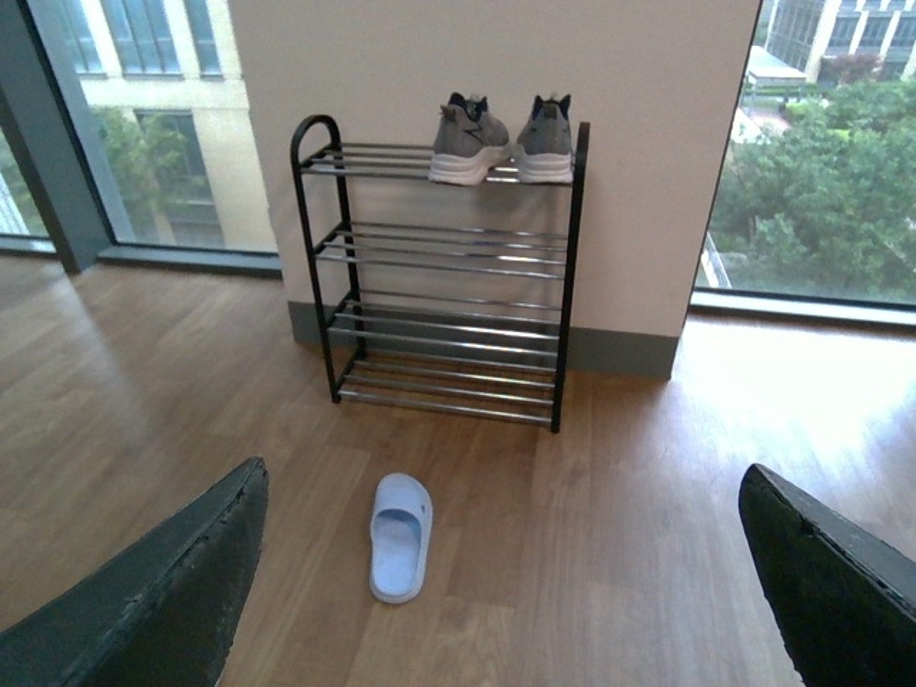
> Estimate the physical length of the slipper from the picture.
about 19.7 centimeters
> Can you estimate how wide the slipper actually is?
about 9.0 centimeters
> Who is nearer to the camera, the shoe rack or the sneaker at column 473, row 139?
the sneaker
